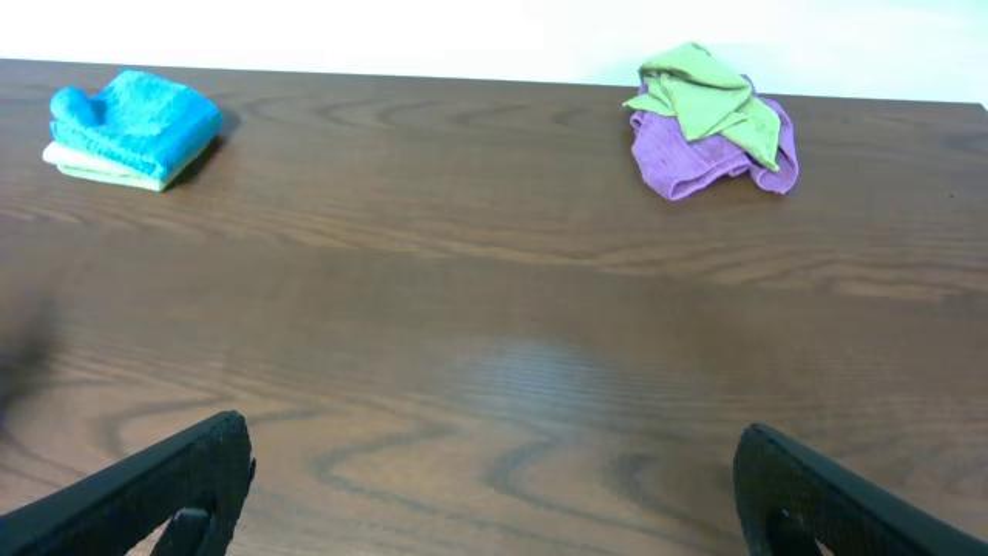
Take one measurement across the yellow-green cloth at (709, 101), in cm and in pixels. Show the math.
Physical size ≈ 18.8 cm
Opposite edges: (644, 65), (776, 138)
Apparent size = √((776 - 644)² + (138 - 65)²) = 151 px
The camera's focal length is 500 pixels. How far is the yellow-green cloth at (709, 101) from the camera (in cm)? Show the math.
Depth = focal length · physical size / apparent size = 500 · 18.8 / 151 = 62.3 cm
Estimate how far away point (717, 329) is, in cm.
45.8
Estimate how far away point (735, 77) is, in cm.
57.9
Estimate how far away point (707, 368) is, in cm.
43.5
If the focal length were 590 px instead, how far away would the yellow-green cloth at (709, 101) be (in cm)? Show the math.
Depth = focal length · physical size / apparent size = 590 · 18.8 / 151 = 73.5 cm
